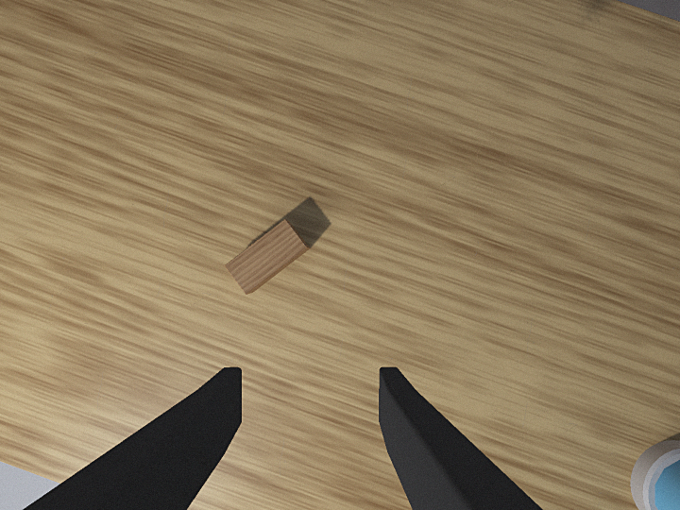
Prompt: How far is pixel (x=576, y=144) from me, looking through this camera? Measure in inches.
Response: 16.5 inches

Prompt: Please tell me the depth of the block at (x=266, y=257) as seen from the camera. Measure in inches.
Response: 15.2 inches

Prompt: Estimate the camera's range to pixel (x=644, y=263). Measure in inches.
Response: 16.4 inches

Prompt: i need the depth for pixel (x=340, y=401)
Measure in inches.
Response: 16.3 inches

